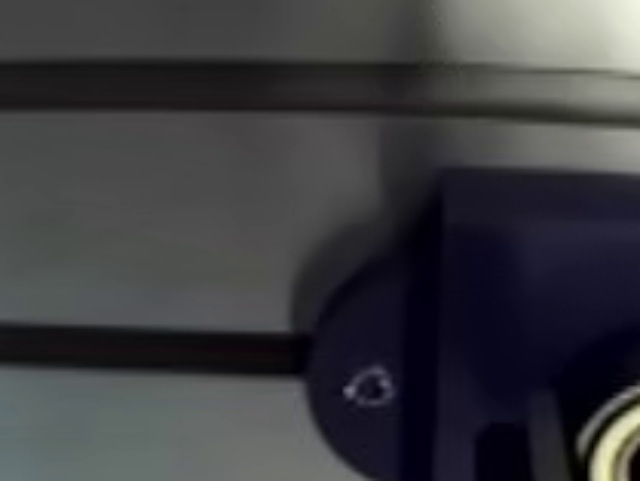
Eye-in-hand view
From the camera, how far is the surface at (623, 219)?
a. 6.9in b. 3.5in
a
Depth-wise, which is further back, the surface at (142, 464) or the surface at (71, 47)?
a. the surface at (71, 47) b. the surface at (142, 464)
b
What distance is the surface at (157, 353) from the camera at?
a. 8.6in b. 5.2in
a
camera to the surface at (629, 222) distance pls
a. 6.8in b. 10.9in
a
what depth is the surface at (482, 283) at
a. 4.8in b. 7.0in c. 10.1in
b
